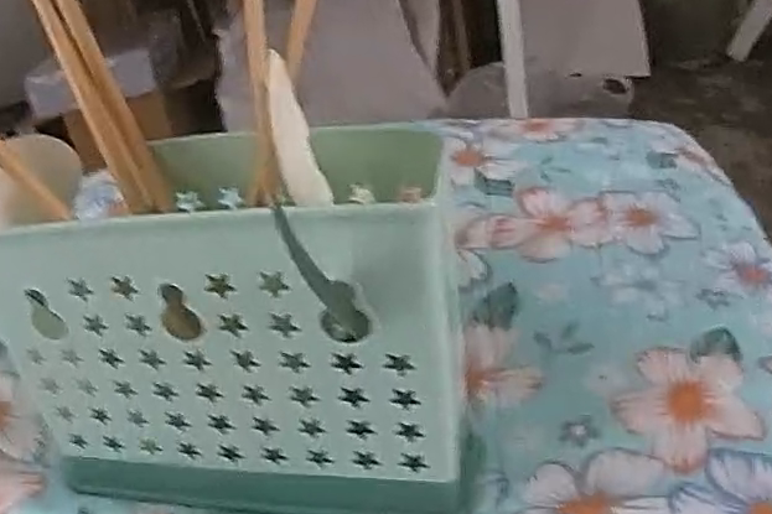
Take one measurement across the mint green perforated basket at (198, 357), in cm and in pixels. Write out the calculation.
Real size ≈ 14.7 cm
Opposite edges: (194, 138), (228, 509)
Apparent size = √((228 - 194)² + (509 - 138)²) = 373 px
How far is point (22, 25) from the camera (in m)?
2.28
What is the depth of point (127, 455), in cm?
31.3
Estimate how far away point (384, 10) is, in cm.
154.0
